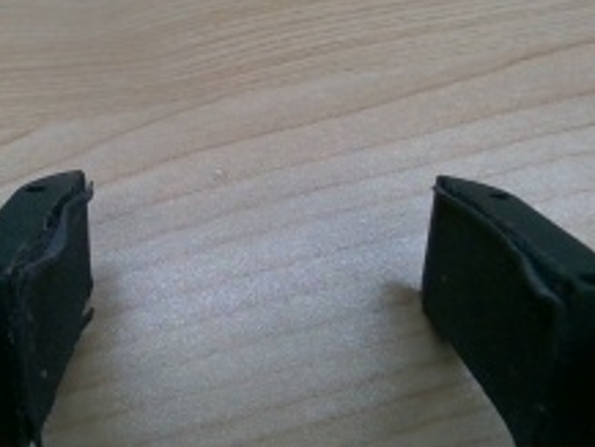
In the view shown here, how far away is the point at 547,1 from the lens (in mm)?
162

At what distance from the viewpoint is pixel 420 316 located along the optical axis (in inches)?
4.41

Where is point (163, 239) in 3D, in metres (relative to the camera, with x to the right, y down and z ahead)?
(-0.026, 0.003, 0.112)

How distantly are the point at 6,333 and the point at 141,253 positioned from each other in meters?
0.05

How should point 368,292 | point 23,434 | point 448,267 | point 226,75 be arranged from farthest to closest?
point 226,75, point 368,292, point 448,267, point 23,434

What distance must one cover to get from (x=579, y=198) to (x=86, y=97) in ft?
0.35

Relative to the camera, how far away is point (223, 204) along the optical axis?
0.12 m

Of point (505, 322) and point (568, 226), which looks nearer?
point (505, 322)

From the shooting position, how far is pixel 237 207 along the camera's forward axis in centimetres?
11.8

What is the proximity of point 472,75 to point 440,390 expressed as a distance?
7.5 cm

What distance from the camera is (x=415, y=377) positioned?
106mm

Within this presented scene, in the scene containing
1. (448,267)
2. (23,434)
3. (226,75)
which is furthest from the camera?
(226,75)

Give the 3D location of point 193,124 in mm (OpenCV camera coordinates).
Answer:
(-23, -21, 126)

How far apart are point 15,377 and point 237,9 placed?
0.11 metres

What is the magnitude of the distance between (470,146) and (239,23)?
6.1 centimetres

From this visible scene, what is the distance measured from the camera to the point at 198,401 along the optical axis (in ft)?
0.32

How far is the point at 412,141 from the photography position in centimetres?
13.2

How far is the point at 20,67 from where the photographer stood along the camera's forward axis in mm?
128

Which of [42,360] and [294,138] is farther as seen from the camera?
[294,138]

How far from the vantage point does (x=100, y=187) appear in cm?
11.5

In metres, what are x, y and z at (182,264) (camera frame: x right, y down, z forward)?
(-0.022, 0.008, 0.110)

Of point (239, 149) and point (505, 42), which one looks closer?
point (239, 149)

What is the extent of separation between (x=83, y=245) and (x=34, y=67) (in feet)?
0.21
